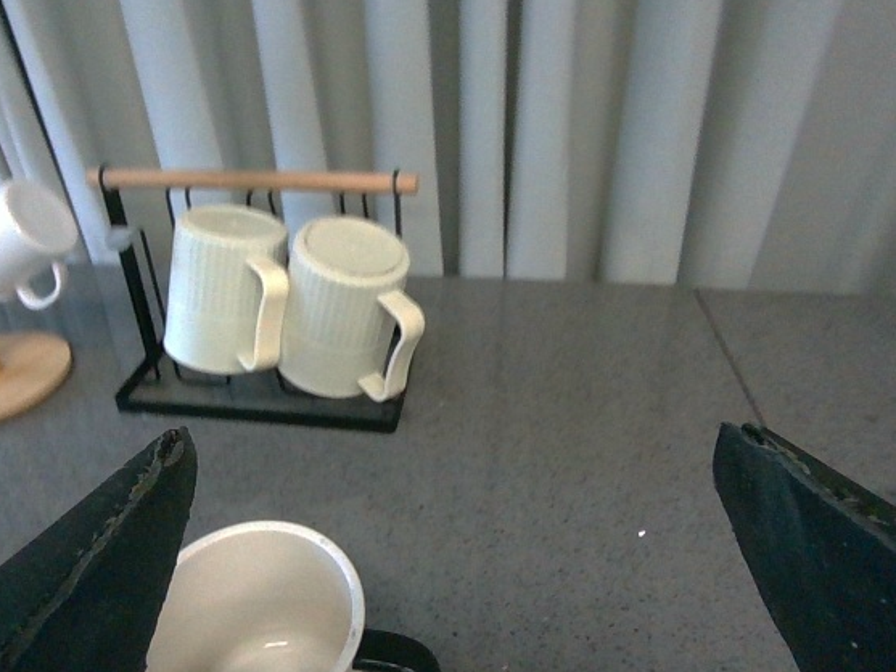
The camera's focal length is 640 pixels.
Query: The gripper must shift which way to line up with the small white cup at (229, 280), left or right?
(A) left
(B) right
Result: (A) left
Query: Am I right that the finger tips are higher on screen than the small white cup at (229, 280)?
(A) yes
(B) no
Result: (B) no
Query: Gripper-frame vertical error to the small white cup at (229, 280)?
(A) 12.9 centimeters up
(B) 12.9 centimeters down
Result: (B) 12.9 centimeters down
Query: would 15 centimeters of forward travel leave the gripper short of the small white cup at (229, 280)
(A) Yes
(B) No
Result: (A) Yes
